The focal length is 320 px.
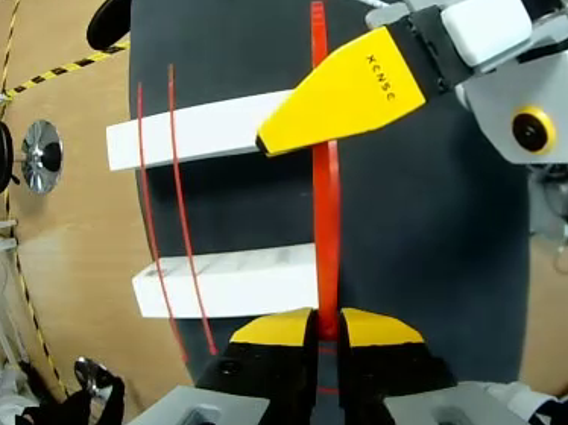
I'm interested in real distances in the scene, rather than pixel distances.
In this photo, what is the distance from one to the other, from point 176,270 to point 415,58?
1.418 ft

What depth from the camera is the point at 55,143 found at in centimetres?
131.8

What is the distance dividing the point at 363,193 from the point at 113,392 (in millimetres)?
1593

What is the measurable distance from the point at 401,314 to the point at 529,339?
151.6cm

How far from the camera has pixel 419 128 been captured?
468mm

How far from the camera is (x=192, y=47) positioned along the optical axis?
47.2 centimetres

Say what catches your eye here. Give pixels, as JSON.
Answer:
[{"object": "red tape", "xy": [327, 236]}]

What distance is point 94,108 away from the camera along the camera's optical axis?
128.0 cm

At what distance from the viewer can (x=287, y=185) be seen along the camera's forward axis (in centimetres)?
49.7

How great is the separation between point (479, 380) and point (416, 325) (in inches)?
9.38

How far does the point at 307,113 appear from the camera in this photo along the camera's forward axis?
89 mm

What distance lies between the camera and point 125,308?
141.2 centimetres

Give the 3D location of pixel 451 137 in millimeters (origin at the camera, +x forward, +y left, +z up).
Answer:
(466, -274, 120)

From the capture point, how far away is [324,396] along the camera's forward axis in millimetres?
550

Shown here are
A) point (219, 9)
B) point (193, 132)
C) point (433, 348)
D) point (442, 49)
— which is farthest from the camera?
point (433, 348)

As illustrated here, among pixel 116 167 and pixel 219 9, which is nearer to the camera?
pixel 116 167

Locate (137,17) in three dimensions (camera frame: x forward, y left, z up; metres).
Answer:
(0.469, 0.286, 0.342)

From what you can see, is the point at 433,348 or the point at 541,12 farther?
the point at 433,348
